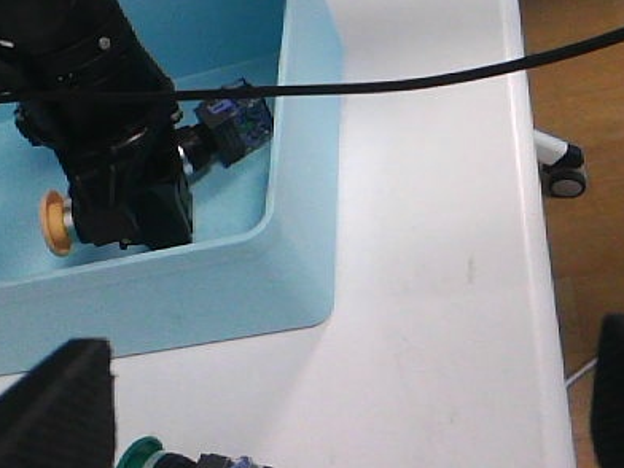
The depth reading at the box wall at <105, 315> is 400 millimetres.
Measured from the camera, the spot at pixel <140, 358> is 439 millimetres away.
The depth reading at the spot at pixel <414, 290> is 399 millimetres.
